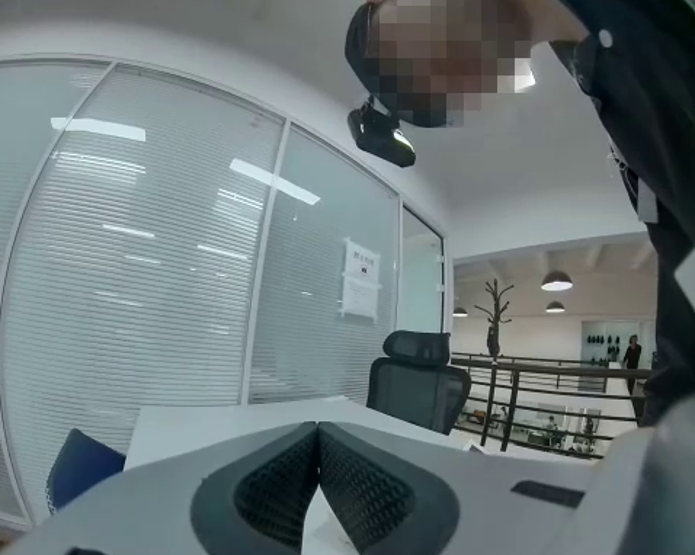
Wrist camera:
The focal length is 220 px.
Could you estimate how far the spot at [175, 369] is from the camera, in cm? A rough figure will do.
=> 65 centimetres.
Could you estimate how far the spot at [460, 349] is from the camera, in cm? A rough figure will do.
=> 535 centimetres.
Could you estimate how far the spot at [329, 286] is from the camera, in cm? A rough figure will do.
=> 124 centimetres.
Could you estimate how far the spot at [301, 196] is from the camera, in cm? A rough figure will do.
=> 121 centimetres.
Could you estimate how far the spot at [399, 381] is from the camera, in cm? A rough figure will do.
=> 99 centimetres.
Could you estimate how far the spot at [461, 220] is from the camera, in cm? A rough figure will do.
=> 253 centimetres.
